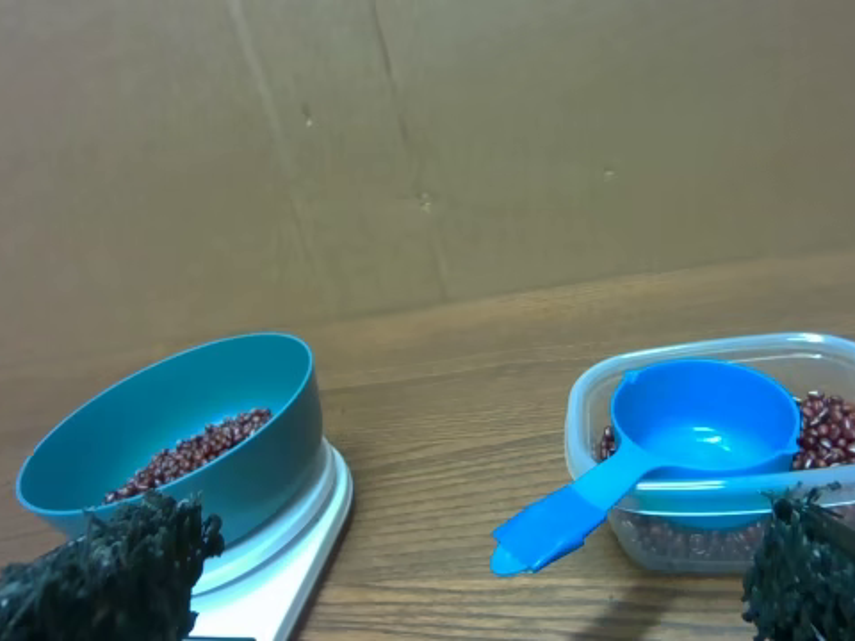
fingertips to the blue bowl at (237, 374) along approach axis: 29 cm
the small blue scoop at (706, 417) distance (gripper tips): 25 cm
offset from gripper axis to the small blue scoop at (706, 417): 12 cm right and 11 cm down
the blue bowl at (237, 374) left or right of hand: left
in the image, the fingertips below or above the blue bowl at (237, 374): below
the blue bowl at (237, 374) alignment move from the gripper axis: 18 cm left and 14 cm down
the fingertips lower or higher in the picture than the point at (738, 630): higher
